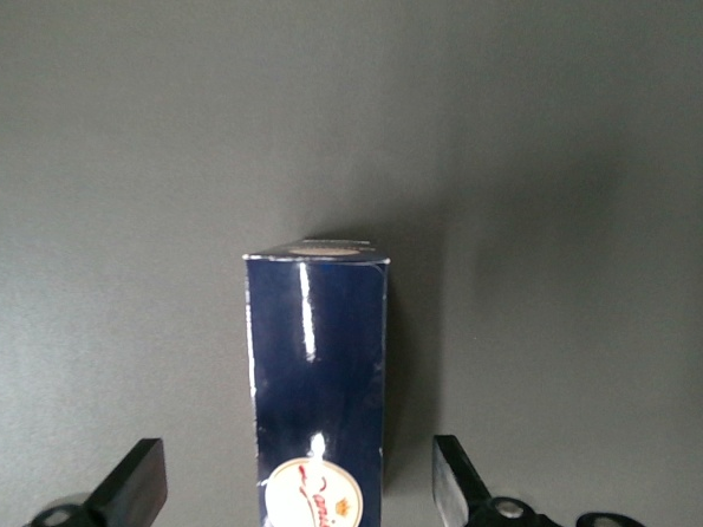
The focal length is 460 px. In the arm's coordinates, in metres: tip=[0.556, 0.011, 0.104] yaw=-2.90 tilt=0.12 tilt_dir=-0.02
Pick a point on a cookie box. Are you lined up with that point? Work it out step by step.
Cookie box: at (321, 403)
Going straight down, the gripper lands at: (294, 436)
Error right in the image ≈ 0.014 m
Error up in the image ≈ 0.024 m
Image right, in the arm's axes = (cos(yaw), sin(yaw)) = (cos(-2.90), sin(-2.90)) = (-0.971, -0.239)
Image up, in the arm's axes = (-sin(yaw), cos(yaw)) = (0.239, -0.971)
Move = error right * image right + error up * image up = 0.014 * (-0.971, -0.239) + 0.024 * (0.239, -0.971) = (-0.008, -0.027) m
Goal = tip + move = (0.556, 0.011) + (-0.008, -0.027) = (0.548, -0.016) m
Distance to move = sqrt((-0.008)^2 + (-0.027)^2) = 0.028 m
Lined up (within 0.02 m)? 0.028 >= 0.02, so no
